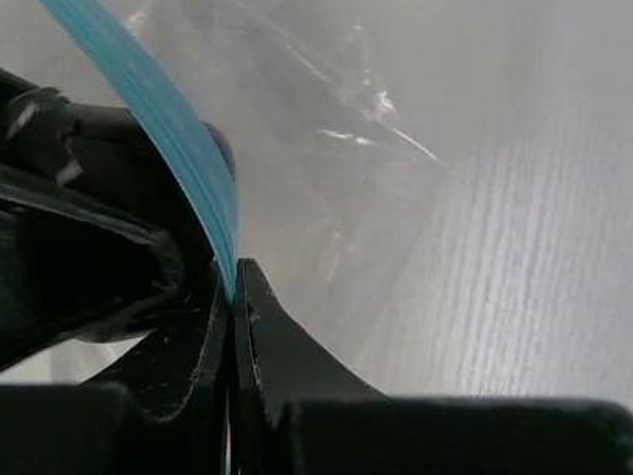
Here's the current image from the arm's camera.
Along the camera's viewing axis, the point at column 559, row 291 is 0.229m out.
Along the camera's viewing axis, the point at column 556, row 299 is 0.229m out.
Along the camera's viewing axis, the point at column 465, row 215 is 0.229m out.
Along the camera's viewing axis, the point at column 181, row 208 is 0.124m out.
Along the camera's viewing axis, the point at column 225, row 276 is 0.125m out.
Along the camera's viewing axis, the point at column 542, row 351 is 0.232m out.
